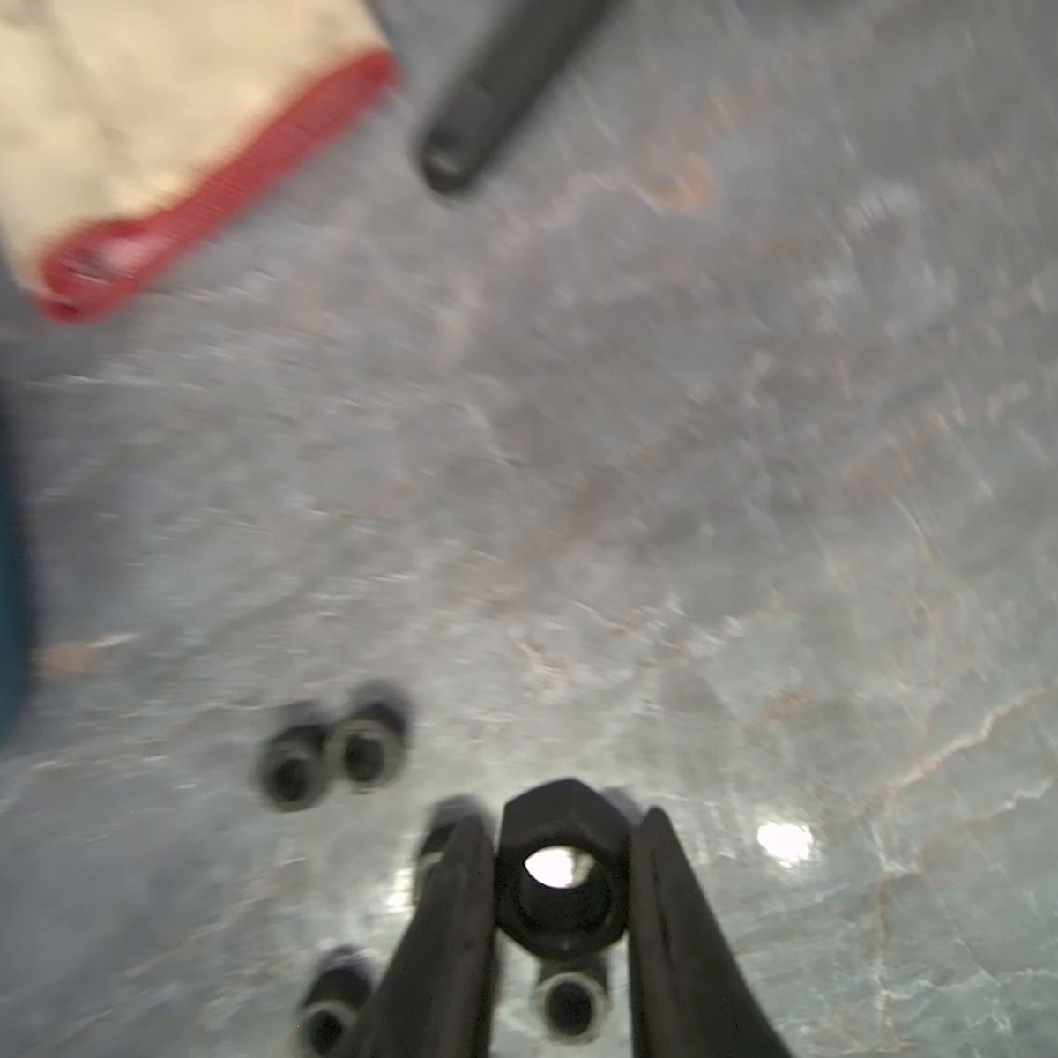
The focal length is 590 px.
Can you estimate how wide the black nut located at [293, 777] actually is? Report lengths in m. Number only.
0.020

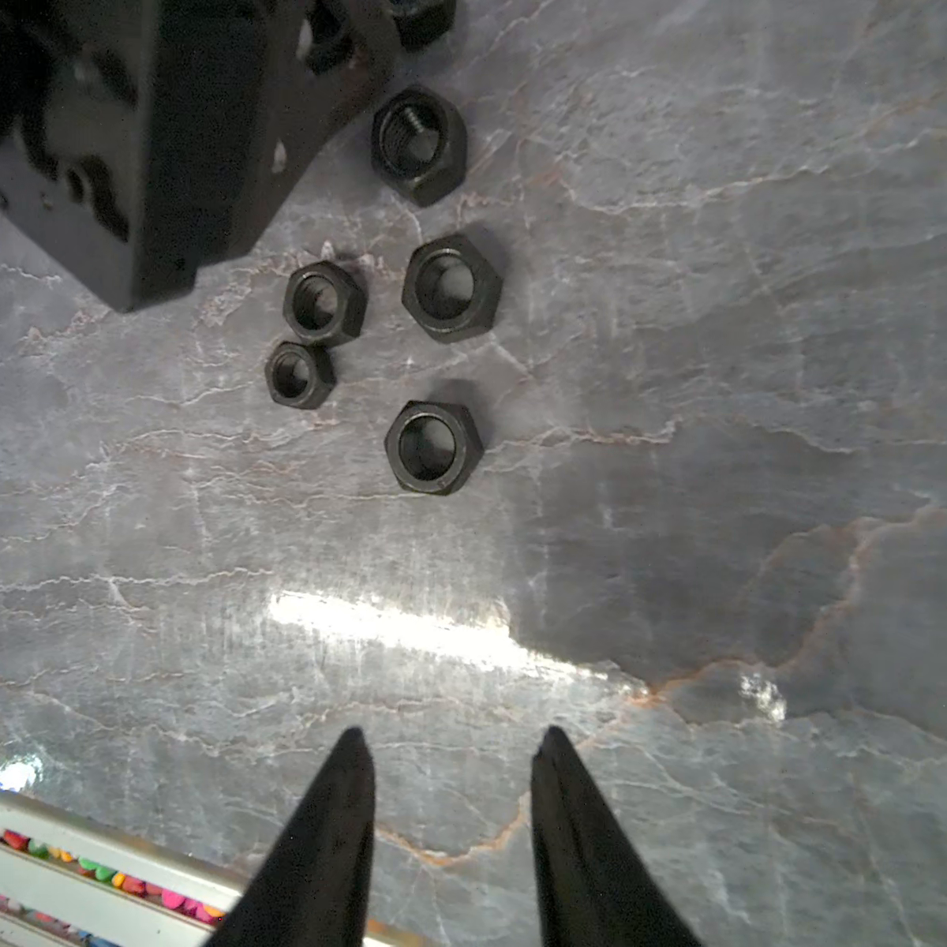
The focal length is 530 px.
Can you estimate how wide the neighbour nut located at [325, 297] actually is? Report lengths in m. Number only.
0.023

